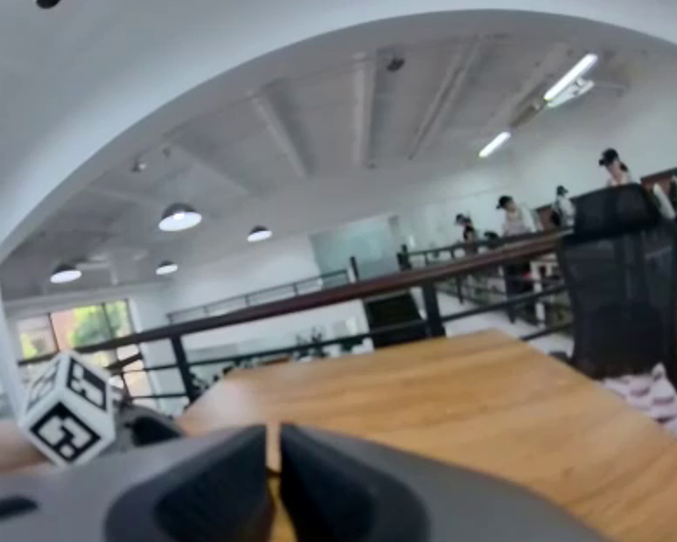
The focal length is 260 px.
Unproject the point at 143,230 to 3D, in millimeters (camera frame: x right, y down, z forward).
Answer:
(-4795, -1144, 5356)

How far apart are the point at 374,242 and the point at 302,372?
620.3 centimetres

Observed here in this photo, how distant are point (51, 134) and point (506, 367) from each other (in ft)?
9.588

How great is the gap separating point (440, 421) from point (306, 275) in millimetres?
6315

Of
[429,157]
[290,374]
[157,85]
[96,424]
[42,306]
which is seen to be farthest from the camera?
[429,157]

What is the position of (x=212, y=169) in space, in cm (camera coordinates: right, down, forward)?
(-222.6, -193.3, 430.7)

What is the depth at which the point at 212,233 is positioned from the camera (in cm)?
651.2

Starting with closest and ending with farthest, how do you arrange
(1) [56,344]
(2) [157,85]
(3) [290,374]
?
1. (3) [290,374]
2. (2) [157,85]
3. (1) [56,344]

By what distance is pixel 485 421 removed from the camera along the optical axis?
41.5 cm

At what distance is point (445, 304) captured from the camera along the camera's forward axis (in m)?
4.284

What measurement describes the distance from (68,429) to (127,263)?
240.14 inches

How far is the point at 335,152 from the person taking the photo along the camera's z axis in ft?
18.830

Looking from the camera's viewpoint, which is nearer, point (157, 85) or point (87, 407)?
point (87, 407)

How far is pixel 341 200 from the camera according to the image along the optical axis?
666.5 cm

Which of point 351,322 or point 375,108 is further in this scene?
point 351,322

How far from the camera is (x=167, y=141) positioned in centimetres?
316.1

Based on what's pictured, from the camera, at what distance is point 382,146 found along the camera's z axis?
19.435 ft

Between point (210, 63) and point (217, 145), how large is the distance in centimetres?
332.5

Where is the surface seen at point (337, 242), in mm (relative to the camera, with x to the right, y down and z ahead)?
(-11, -743, 6854)

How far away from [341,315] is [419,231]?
283.7 centimetres

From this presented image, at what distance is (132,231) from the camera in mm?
5087

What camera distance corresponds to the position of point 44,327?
10.357ft

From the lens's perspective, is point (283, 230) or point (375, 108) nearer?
point (375, 108)
